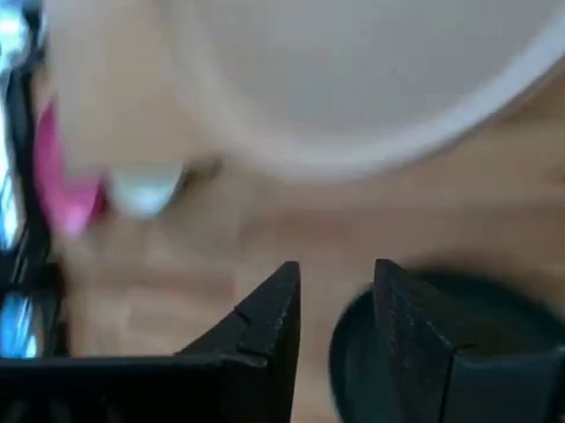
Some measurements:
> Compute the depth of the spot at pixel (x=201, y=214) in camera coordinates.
17.3in
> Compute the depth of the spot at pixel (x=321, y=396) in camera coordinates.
14.3in
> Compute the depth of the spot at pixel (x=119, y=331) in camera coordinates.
23.2in
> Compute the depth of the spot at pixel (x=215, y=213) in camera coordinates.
16.7in
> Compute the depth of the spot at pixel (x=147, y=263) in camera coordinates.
20.5in
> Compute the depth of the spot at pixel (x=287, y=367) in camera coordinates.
3.0in
